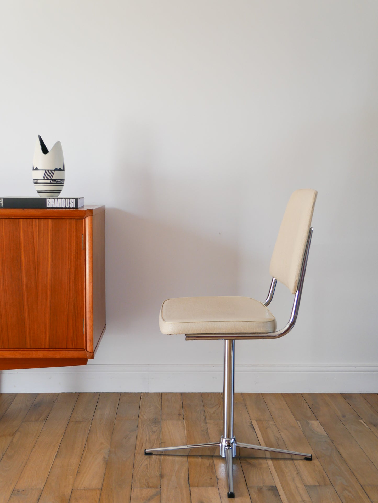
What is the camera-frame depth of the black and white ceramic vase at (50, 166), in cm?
180.7
